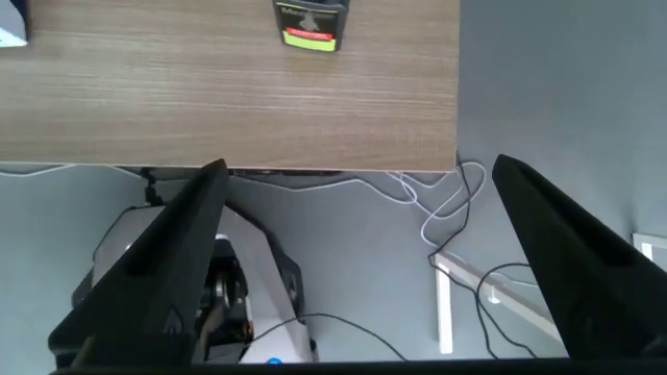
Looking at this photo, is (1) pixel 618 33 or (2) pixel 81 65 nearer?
(2) pixel 81 65

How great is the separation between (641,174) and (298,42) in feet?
4.705

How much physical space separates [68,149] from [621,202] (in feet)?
5.112

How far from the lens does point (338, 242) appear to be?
3.705 feet

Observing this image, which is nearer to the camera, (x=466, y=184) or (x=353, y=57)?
(x=353, y=57)

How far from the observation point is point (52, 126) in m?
0.354

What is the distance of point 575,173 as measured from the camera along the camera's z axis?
1.194 metres

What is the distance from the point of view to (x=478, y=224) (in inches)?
45.88

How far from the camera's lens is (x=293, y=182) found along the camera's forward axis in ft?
3.711

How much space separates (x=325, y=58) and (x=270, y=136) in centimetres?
10.5

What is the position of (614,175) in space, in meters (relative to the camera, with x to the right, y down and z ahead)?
(1.000, -0.037, 1.201)

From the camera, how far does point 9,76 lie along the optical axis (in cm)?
35.1

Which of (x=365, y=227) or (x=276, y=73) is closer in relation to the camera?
(x=276, y=73)

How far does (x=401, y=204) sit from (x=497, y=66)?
592 millimetres

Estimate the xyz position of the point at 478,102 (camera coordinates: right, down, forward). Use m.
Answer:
(0.504, -0.289, 1.175)

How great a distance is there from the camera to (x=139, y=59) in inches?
14.14

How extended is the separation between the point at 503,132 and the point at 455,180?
0.242m

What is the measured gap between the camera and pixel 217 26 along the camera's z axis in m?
0.365

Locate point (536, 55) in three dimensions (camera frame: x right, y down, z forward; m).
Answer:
(0.714, -0.460, 1.190)

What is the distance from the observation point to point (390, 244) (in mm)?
1143

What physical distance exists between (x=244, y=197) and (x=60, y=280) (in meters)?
0.620
